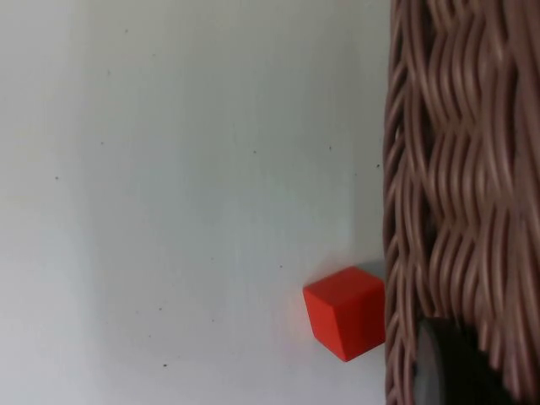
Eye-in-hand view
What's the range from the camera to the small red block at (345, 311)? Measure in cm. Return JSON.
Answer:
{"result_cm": 22.8}
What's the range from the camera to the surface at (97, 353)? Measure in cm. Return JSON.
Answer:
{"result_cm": 21.6}
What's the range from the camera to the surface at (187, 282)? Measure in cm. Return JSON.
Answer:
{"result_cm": 22.7}
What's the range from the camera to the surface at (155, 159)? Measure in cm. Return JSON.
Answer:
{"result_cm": 21.3}
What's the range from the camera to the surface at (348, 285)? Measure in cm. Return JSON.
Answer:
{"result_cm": 24.1}
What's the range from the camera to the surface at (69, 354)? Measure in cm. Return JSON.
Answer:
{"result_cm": 21.1}
